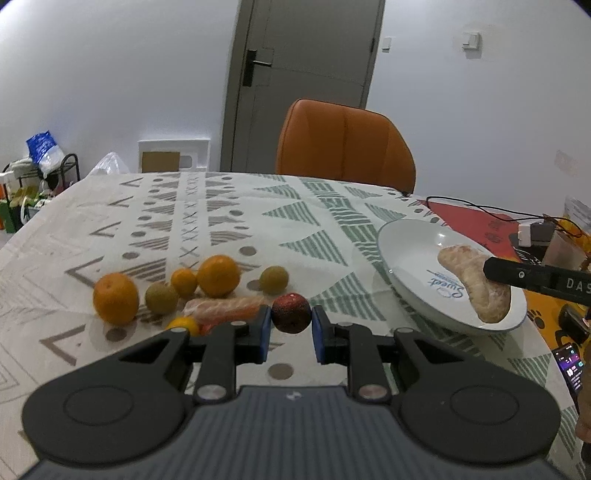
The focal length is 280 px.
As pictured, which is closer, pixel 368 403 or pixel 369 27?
pixel 368 403

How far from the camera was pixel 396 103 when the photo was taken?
1294 millimetres

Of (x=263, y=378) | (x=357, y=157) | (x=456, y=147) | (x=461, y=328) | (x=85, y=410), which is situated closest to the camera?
(x=85, y=410)

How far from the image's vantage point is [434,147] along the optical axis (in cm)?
107.0

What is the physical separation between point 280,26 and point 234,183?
139.2 centimetres

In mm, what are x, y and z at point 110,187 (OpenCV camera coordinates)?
(-310, -100, 384)

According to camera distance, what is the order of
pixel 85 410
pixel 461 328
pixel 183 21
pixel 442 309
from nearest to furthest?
pixel 85 410 → pixel 461 328 → pixel 442 309 → pixel 183 21

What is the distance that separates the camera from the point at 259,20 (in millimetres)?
1166

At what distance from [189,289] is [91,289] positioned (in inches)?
3.93

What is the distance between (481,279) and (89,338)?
1.025ft

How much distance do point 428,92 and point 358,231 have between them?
3.671 feet

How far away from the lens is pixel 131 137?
136.1cm

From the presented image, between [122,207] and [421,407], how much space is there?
0.400 m

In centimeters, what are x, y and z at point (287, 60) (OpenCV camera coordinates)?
(-3.5, -108.8, 134.5)

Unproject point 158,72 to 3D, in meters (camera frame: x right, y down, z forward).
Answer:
(-0.772, -0.996, 1.202)

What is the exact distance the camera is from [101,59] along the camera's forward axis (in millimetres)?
1028

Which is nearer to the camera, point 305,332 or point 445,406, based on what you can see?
point 445,406

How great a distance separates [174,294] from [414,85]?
1442 mm

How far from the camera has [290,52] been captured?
4.321ft

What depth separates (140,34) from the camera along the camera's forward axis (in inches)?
40.58

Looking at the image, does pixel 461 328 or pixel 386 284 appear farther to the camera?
pixel 386 284

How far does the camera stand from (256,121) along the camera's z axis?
1.517 m

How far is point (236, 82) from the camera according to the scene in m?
1.358
